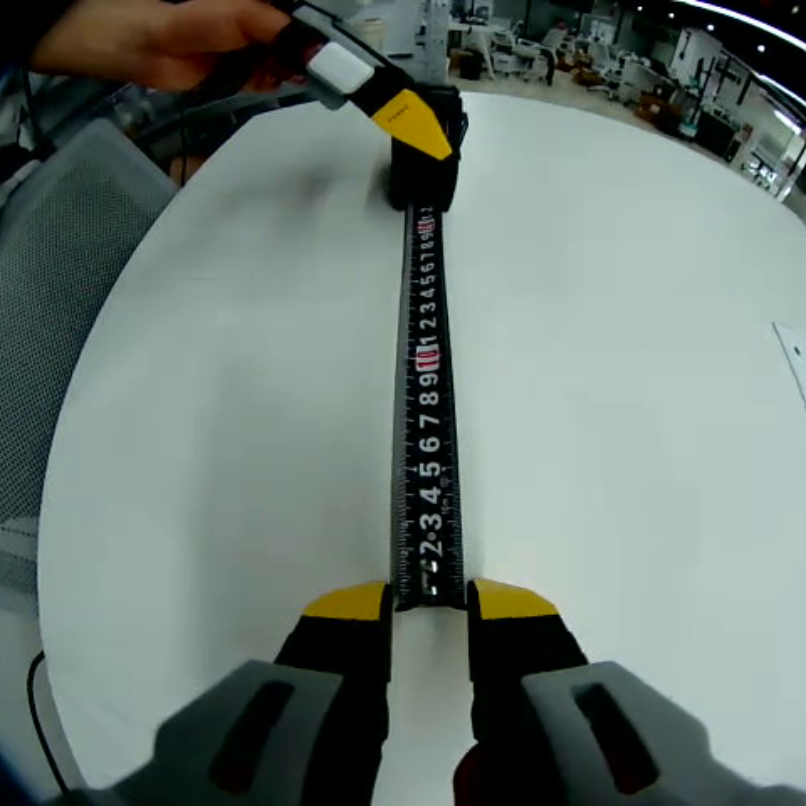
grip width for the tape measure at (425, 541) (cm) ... 2
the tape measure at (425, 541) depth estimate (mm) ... 116
